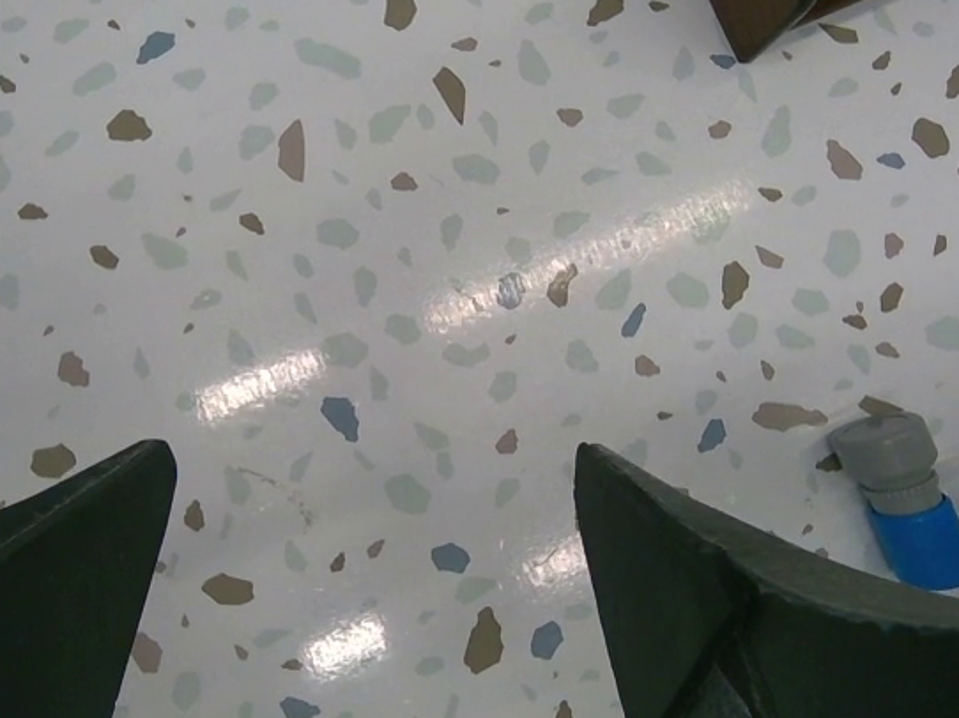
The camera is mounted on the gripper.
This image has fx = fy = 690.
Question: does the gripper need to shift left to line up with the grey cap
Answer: No.

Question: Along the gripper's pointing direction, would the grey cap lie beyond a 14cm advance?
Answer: No.

